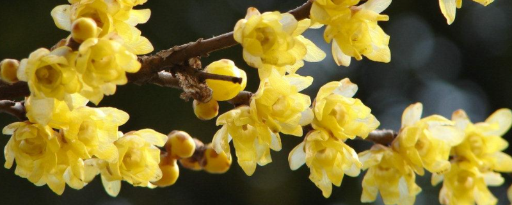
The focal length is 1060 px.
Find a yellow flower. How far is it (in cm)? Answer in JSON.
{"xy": [275, 42], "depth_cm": 25.8}
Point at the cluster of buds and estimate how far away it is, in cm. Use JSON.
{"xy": [189, 157], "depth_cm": 33.5}
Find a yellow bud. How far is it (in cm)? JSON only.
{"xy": [224, 85], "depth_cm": 27.2}
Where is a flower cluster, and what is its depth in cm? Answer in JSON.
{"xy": [81, 148], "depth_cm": 27.2}
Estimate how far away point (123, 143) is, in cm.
29.0
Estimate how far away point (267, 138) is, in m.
0.282
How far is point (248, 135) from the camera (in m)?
0.288
